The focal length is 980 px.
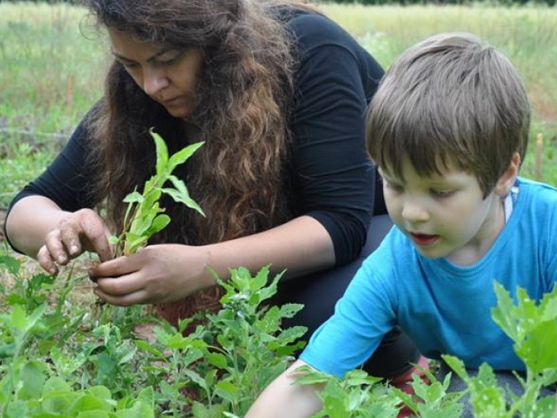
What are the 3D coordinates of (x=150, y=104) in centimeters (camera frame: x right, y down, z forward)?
(-34, -28, 261)

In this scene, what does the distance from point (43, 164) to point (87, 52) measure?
17.0 ft

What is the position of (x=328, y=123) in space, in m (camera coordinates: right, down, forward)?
(0.13, -0.22, 2.51)

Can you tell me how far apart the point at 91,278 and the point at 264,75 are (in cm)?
70

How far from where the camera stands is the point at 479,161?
1.70 m

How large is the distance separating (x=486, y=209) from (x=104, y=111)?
4.02ft

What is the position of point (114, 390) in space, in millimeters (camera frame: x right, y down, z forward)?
(-318, 352, 1917)

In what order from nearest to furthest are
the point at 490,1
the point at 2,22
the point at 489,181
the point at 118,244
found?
1. the point at 489,181
2. the point at 118,244
3. the point at 2,22
4. the point at 490,1

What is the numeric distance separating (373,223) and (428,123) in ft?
4.03

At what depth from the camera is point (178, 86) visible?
2.39 metres

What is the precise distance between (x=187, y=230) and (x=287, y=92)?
1.49ft

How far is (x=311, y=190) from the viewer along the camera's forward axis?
252 centimetres

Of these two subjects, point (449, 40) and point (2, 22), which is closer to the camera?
point (449, 40)

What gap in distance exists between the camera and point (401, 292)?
1.97 meters

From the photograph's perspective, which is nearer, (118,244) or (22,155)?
(118,244)

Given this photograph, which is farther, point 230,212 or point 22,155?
point 22,155

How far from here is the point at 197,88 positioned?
8.02 ft

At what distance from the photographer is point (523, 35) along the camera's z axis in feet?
33.2

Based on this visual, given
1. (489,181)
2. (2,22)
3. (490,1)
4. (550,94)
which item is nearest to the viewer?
(489,181)

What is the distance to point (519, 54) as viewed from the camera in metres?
9.46

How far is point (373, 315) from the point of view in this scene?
6.37 ft

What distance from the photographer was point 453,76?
1.72 m

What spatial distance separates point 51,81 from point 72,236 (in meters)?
6.24
